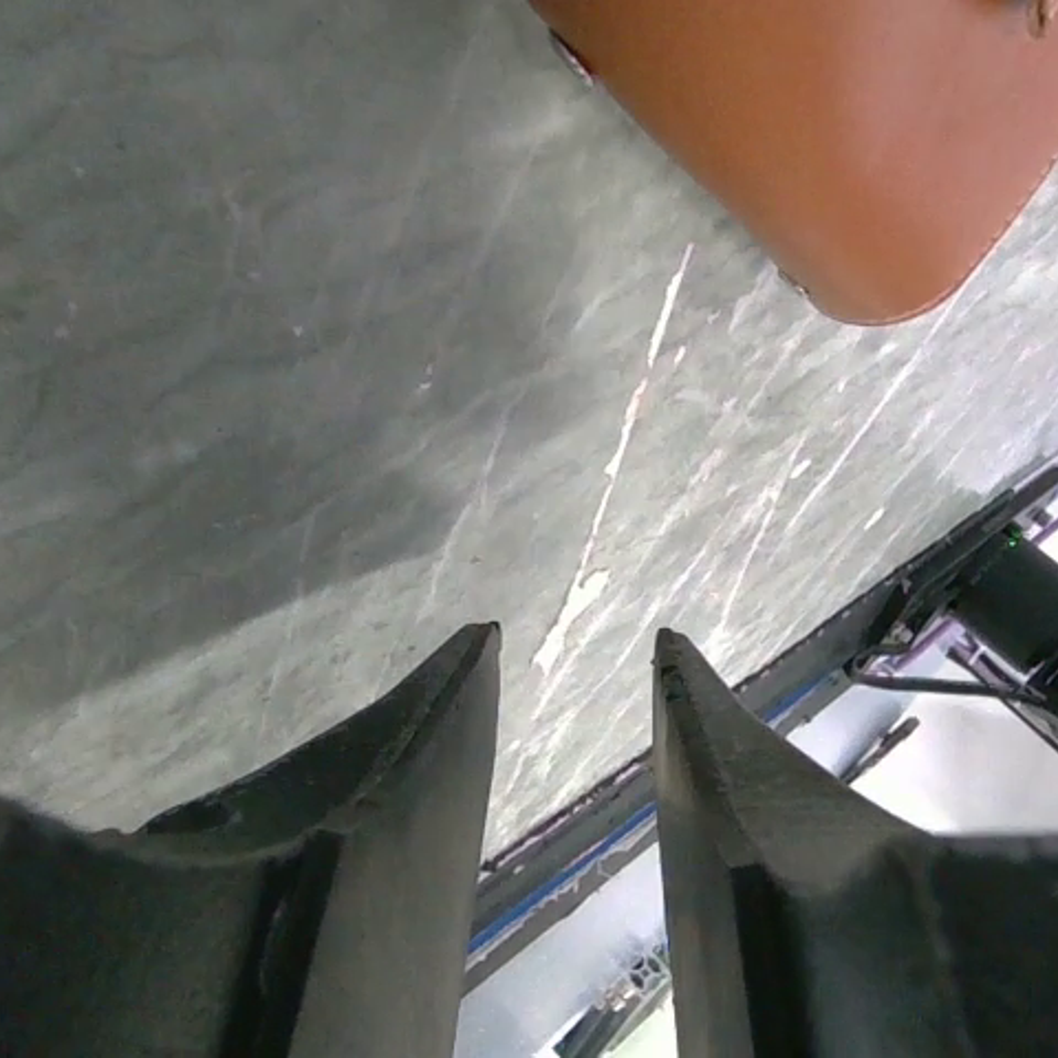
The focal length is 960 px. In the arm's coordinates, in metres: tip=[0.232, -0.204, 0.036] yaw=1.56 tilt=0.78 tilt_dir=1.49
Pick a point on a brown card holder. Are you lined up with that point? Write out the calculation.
Brown card holder: at (873, 120)
Going straight down, the gripper lands at: (459, 536)
Offset right in the picture ≈ 0.048 m
Offset up in the picture ≈ 0.070 m
Picture right, in the arm's axes = (cos(yaw), sin(yaw)) = (cos(1.56), sin(1.56)) = (0.011, 1.000)
Picture up, in the arm's axes = (-sin(yaw), cos(yaw)) = (-1.000, 0.011)
Move = offset right × picture right + offset up × picture up = 0.048 × (0.011, 1.000) + 0.070 × (-1.000, 0.011) = (-0.069, 0.049) m
Goal = tip + move = (0.232, -0.204) + (-0.069, 0.049) = (0.163, -0.155) m
Length of the move = √((-0.069)² + 0.049²) = 0.085 m
Lined up (within 0.02 m)? 0.085 ≥ 0.02, so no
